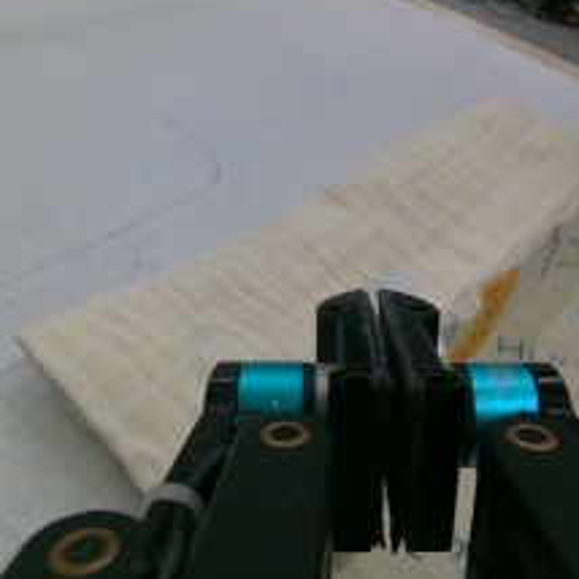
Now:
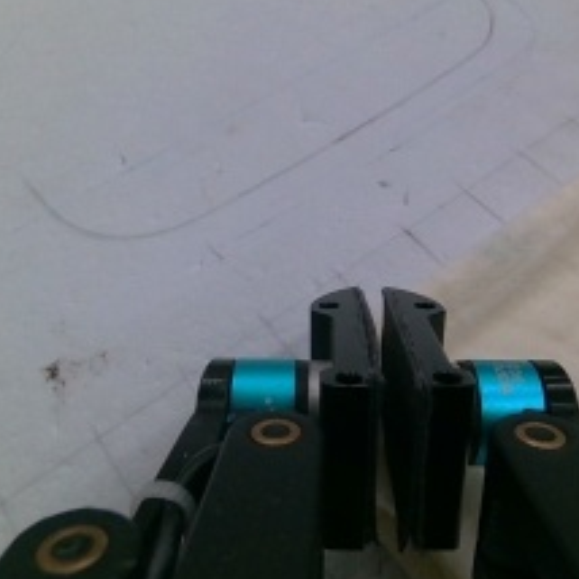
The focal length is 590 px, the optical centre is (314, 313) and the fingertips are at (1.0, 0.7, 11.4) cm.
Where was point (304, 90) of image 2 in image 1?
[83, 205]
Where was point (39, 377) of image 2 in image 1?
out of view
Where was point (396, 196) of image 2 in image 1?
[146, 271]
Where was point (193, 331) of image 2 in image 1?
out of view
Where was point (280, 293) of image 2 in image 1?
[62, 330]
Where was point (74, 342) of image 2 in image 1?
out of view
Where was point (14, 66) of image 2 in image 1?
out of view
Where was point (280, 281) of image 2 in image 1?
[62, 322]
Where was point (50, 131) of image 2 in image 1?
out of view
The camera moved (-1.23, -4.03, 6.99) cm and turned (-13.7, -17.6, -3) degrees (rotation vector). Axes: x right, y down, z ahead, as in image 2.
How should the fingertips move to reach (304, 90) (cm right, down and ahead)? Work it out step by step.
Same point in image 1: (83, 205)
Lens distortion: small
Without the rotation = (83, 205) rotated by (13.7, 17.6, 3) degrees = (276, 54)
Shift in y = 54 - 90 = -36 px
Pixels from centre = 54 - 313 = -259 px
Depth = (focal length * move down - pixels from centre * move ahead) / shift = (590 * (-4.03) - (-259) * 6.99) / (-36) = (-2377.7 - (-1810.41)) / (-36) = -567.29 / (-36) = 15.8 cm
Right of the camera = (x - centre x) * depth / focal length = (304 - 314) * 15.8 / 590 = -0.3 cm
Down from the camera = (y - centre y) * depth / focal length = (90 - 313) * 15.8 / 590 = -6.0 cm
Offset = (right, down, depth) - fingertips = (-0.3, -6.0, 15.8) - (1.0, 0.7, 11.4) = (-1.3, -6.7, 4.4) cm
Between the fingers? no
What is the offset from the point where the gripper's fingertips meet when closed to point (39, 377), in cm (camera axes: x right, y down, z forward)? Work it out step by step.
Same point in image 1: out of view, so can't triangulate
Estimated depth: about 11.9 cm
Right of the camera = (x - centre x) * depth / focal length = (39 - 314) * 11.9 / 590 = -5.5 cm
Down from the camera = (y - centre y) * depth / focal length = (377 - 313) * 11.9 / 590 = 1.3 cm
Offset = (right, down, depth) - fingertips = (-5.5, 1.3, 11.9) - (1.0, 0.7, 11.4) = (-6.5, 0.6, 0.5) cm
Between the fingers? no
